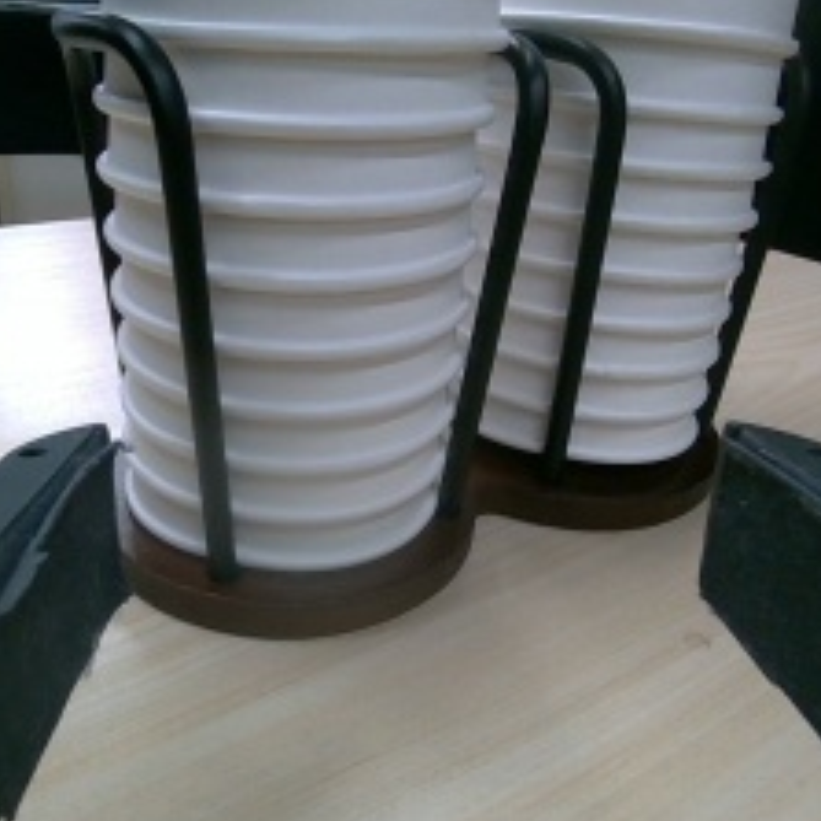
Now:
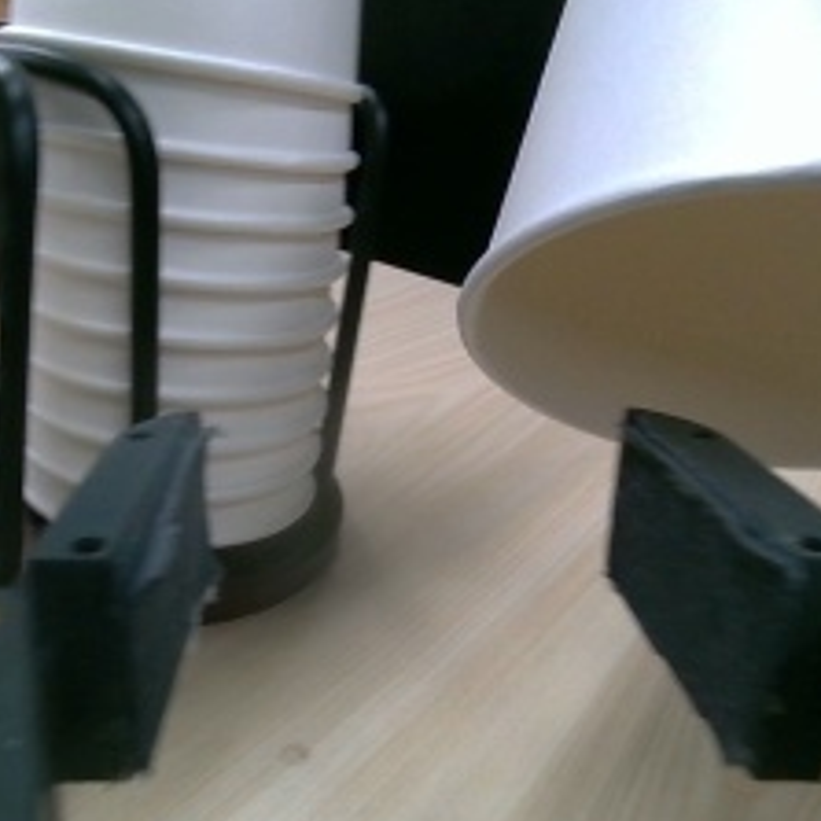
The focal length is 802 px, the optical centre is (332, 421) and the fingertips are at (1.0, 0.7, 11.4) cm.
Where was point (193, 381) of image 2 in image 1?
[621, 310]
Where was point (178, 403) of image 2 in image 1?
[604, 329]
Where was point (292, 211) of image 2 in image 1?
[723, 160]
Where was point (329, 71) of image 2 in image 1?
[771, 28]
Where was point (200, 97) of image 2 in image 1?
[663, 58]
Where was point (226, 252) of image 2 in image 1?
[665, 197]
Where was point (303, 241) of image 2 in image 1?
[728, 188]
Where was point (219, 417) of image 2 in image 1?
[636, 345]
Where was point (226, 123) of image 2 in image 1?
[681, 80]
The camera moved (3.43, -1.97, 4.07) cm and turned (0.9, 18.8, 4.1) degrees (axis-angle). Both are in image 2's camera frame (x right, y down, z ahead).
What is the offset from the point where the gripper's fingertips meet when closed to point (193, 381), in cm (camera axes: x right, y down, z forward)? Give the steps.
Match in image 1: (621, 310)
Lens distortion: small
Corrected for the turn = (621, 310) rotated by (-0.9, -18.8, -4.1) degrees = (339, 319)
Shift in x = 339 - 193 = 146 px
Pixels from centre = 339 - 332 = 7 px
Depth = (focal length * move right - pixels from centre * move ahead) / shift = (802 * 3.43 - 7 * 4.07) / 146 = (2750.86 - 28.49) / 146 = 2722.37 / 146 = 18.6 cm
Right of the camera = (x - centre x) * depth / focal length = (193 - 332) * 18.6 / 802 = -3.2 cm
Down from the camera = (y - centre y) * depth / focal length = (381 - 421) * 18.6 / 802 = -0.9 cm
From the fingertips = (right, down, depth) - fingertips = (-3.2, -0.9, 18.6) - (1.0, 0.7, 11.4) = (-4.2, -1.6, 7.2) cm
Between the fingers? no
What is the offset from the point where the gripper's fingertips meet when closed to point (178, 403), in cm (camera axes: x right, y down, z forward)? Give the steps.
Match in image 1: (604, 329)
Lens distortion: small
Corrected for the turn = (604, 329) rotated by (-0.9, -18.8, -4.1) degrees = (325, 337)
Shift in x = 325 - 178 = 147 px
Pixels from centre = 325 - 332 = -7 px
Depth = (focal length * move right - pixels from centre * move ahead) / shift = (802 * 3.43 - (-7) * 4.07) / 147 = (2750.86 - (-28.49)) / 147 = 2779.35 / 147 = 18.9 cm
Right of the camera = (x - centre x) * depth / focal length = (178 - 332) * 18.9 / 802 = -3.6 cm
Down from the camera = (y - centre y) * depth / focal length = (403 - 421) * 18.9 / 802 = -0.4 cm
From the fingertips = (right, down, depth) - fingertips = (-3.6, -0.4, 18.9) - (1.0, 0.7, 11.4) = (-4.6, -1.1, 7.5) cm
Between the fingers? no
